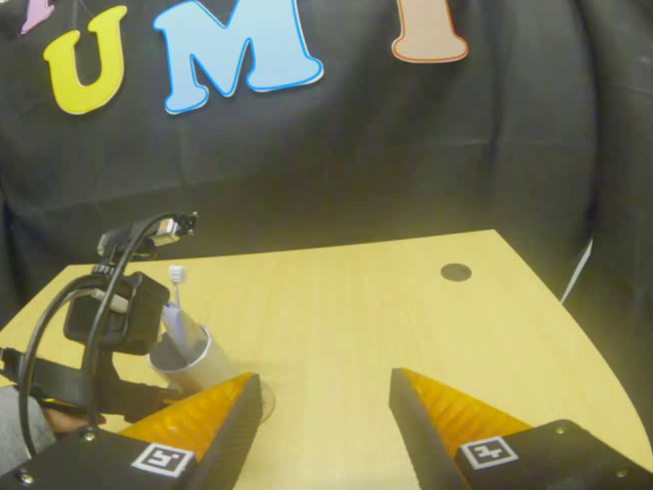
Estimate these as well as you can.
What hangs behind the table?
Curtain
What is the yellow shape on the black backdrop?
A letter U
How far does the tabletop at <360, 319> lie from the point of view of this shot in inches? Format: JSON
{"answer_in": 18.1}
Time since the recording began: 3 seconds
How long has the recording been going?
The recording has been going for 3 seconds.
What's the camera's distance to point <353, 344> in inches? Format: JSON
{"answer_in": 16.3}
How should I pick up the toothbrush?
Grip it by the handle and lift it straight up, keeping clear of the bristles.
Find the real distance, not the image one, between point <551, 319> and point <547, 396>. In inches, please. Format: JSON
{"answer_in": 6.1}
